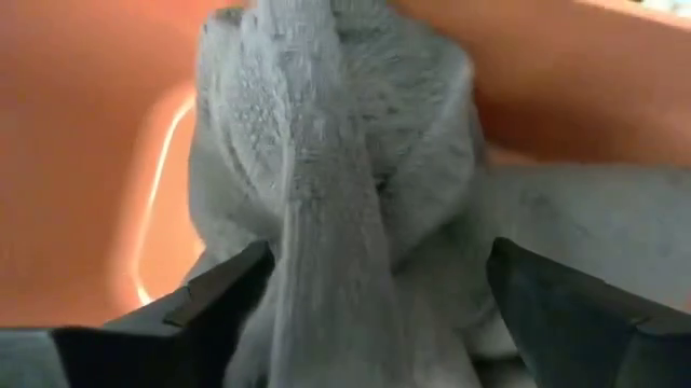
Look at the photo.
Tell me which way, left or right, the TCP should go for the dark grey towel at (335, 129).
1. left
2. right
1
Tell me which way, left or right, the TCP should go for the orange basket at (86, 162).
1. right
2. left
2
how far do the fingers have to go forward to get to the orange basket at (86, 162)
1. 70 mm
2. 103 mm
1
